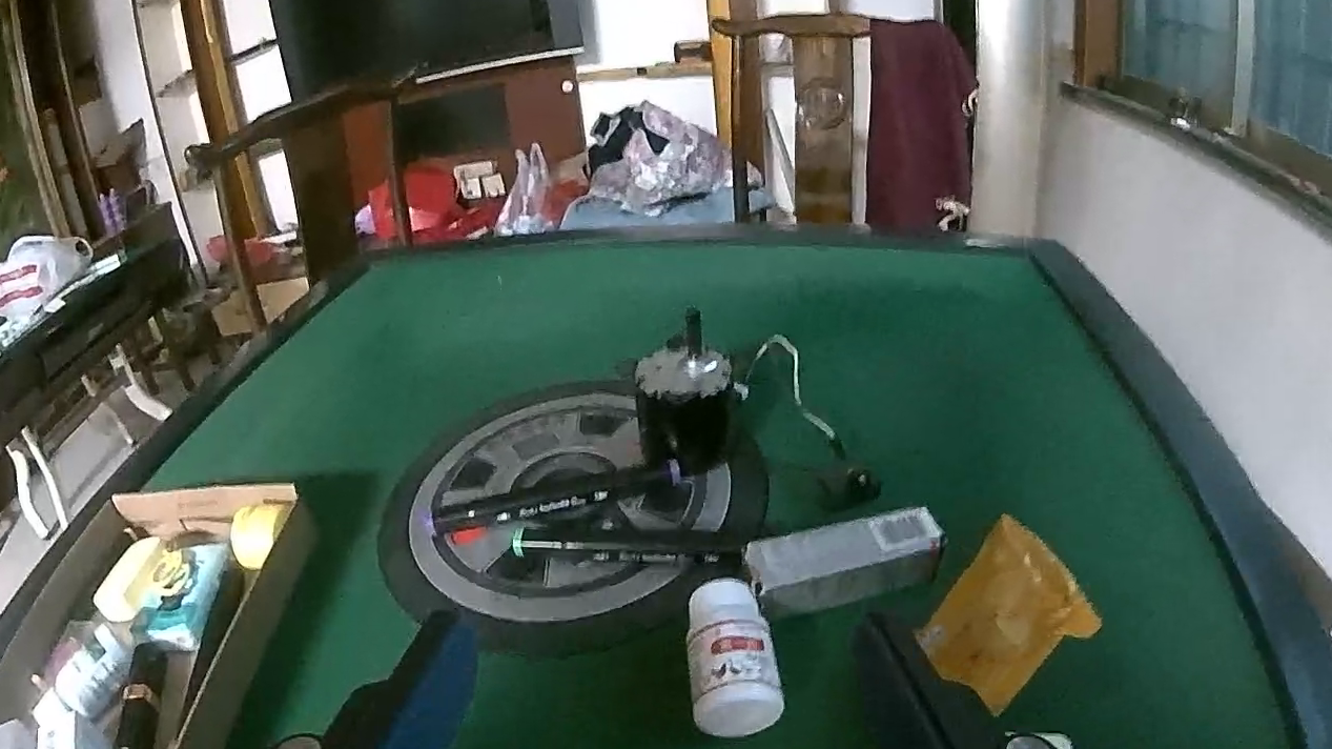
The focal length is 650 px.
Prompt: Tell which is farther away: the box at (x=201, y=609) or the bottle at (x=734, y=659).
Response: The box.

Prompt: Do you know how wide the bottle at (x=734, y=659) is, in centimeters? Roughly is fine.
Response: 3 cm.

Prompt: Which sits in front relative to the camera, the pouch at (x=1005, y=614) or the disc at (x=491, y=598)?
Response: The pouch.

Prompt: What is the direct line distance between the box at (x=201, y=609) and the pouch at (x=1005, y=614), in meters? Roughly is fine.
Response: 0.39 m.

